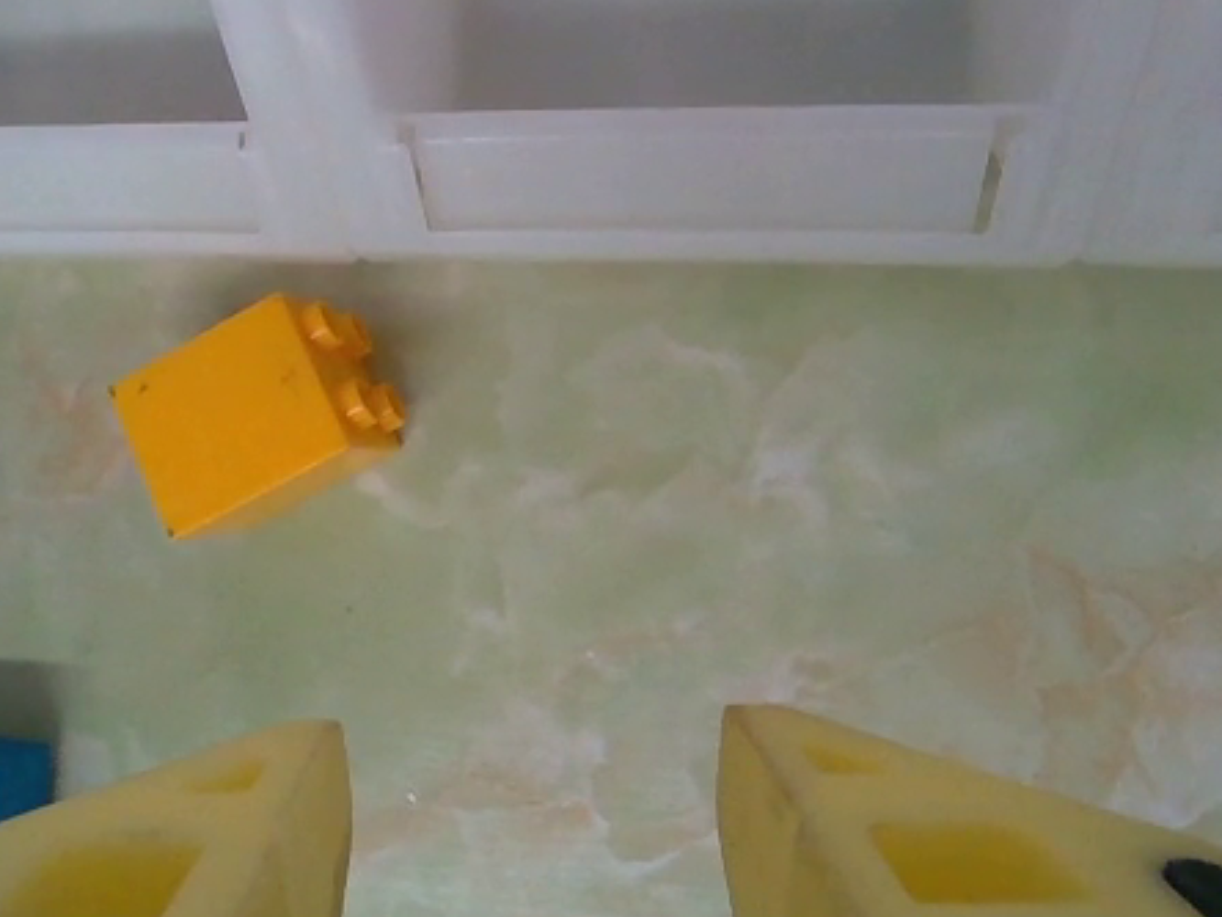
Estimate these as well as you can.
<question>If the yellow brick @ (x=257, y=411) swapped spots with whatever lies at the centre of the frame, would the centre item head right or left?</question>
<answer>left</answer>
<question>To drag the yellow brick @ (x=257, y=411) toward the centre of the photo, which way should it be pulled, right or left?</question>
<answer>right</answer>
